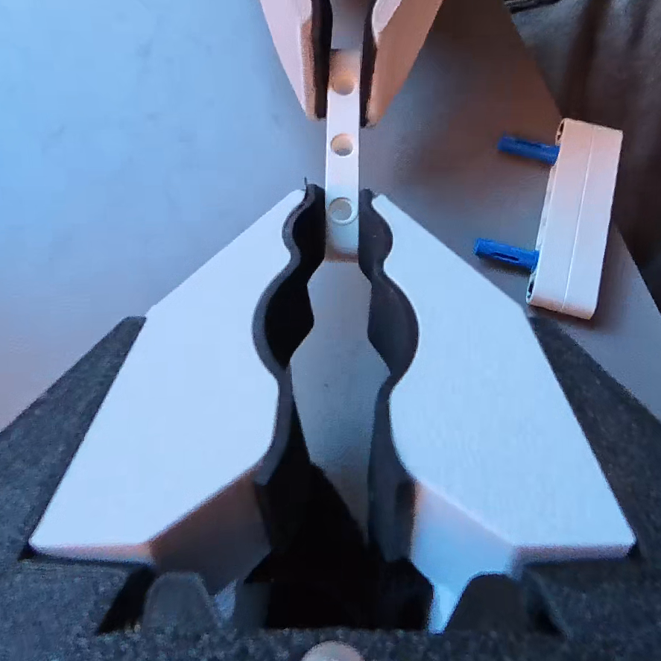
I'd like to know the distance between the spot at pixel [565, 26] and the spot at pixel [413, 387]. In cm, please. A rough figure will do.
~29 centimetres

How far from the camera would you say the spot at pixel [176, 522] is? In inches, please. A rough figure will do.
~3 inches

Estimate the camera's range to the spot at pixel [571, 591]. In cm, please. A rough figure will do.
~6 centimetres

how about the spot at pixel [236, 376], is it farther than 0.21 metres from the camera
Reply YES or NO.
NO

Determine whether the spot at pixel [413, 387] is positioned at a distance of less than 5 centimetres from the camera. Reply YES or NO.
NO

